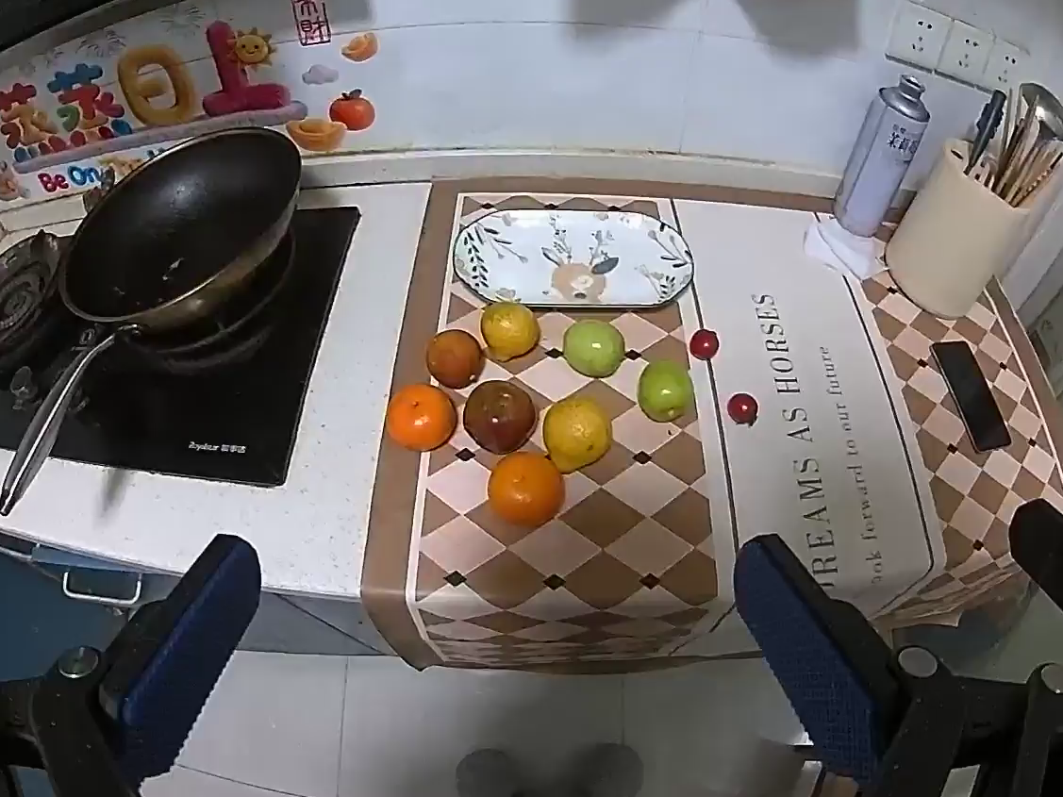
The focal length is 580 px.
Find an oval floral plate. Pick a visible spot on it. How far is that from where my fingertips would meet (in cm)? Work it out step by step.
Where the fingertips would meet: pixel (493, 520), depth ~ 13.1 cm
Oval floral plate: pixel (539, 257), depth ~ 67.9 cm
Forward = object depth - fingertip depth = 67.9 - 13.1 = 54.8 cm
Right of the fingertips ~ 5.4 cm
Down from the fingertips ~ -16.8 cm
Distance = sqrt(forward**2 + right**2 + down**2) = sqrt(54.8**2 + 5.4**2 + (-16.8)**2) = 57.6 cm
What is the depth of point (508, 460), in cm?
49.0
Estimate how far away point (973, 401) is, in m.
0.536
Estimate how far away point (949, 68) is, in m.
0.534
